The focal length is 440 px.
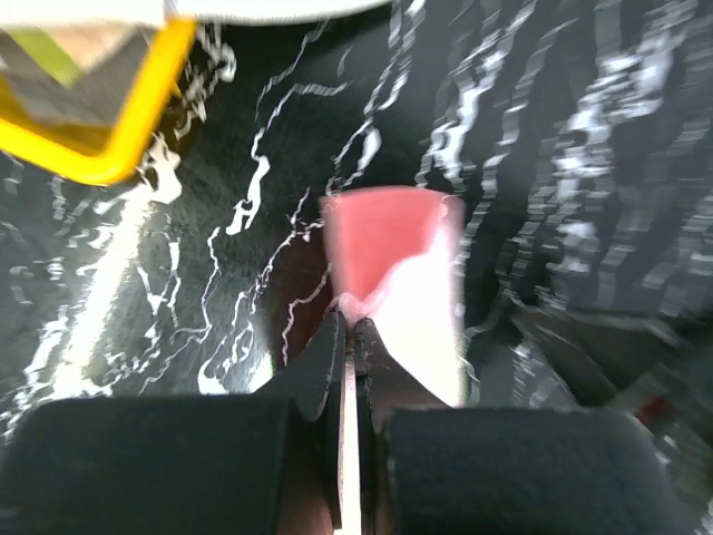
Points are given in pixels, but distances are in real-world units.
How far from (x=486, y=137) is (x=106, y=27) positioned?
236 mm

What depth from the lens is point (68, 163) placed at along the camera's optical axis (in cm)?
18.9

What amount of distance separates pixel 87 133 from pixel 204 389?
165mm

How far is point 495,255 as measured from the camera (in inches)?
12.78

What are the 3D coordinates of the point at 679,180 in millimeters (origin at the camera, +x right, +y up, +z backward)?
(270, 77, -361)

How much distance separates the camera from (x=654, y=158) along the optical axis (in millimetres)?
351

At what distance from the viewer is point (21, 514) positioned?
29 mm

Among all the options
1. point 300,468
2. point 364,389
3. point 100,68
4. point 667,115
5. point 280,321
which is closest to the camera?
point 300,468

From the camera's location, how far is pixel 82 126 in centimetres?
22.5

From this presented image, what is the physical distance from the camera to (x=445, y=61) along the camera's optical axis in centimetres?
29.2

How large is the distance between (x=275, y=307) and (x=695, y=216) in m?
0.364

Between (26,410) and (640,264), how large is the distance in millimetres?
457

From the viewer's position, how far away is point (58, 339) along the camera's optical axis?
25.5 cm

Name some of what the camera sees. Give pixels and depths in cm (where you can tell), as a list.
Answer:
- yellow bin [124, 145]: 19.4 cm
- pink towel [393, 240]

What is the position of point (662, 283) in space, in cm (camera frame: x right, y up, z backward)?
(26.4, -1.0, -37.2)

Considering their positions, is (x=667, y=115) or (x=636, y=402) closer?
(x=636, y=402)

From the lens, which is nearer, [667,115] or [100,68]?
[100,68]

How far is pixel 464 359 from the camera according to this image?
330 millimetres
